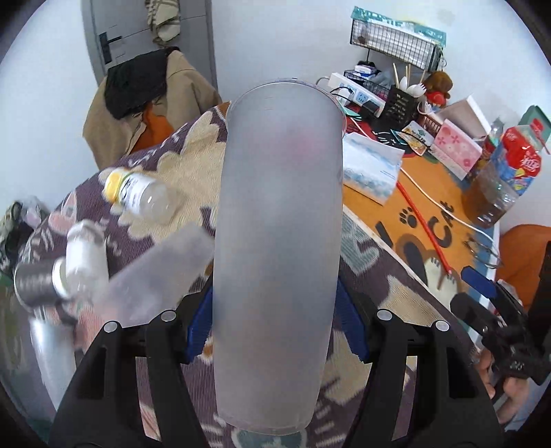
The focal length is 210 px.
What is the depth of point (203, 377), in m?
0.180
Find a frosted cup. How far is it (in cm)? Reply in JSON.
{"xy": [280, 212], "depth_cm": 8.8}
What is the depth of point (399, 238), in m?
0.300
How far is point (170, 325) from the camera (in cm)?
6.6
